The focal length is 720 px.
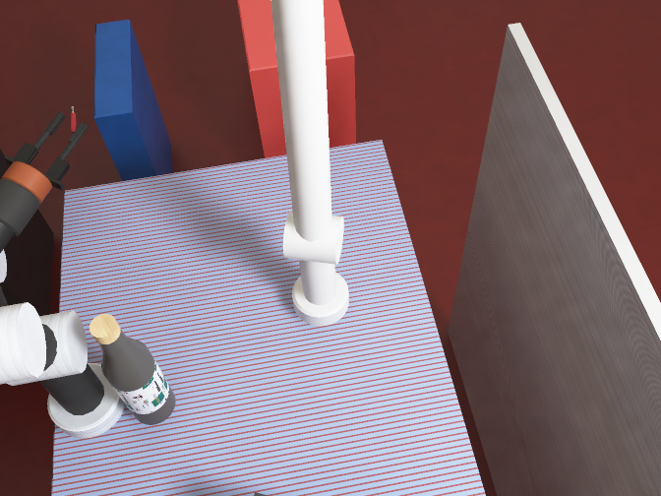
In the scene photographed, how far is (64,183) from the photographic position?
90.58 inches

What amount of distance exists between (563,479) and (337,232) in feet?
2.10

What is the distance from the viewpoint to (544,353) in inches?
46.99

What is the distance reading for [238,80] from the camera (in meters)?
2.53

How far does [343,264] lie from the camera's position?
1.11 m

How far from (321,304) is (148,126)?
1.13 meters

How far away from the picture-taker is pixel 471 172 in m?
2.25

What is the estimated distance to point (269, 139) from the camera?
78.72 inches

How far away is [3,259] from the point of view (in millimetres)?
1090

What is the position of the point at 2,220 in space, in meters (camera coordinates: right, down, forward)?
(-0.483, -0.040, 1.064)

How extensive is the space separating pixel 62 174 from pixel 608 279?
2.689 ft

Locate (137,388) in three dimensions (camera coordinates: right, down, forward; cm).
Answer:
(-23.7, 17.2, 88.3)

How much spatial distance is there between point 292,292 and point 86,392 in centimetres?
31.1

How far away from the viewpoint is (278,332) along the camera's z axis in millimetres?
1050

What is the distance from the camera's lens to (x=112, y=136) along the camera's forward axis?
5.982 ft

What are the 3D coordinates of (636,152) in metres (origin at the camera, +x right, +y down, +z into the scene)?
(0.969, -0.303, 2.269)
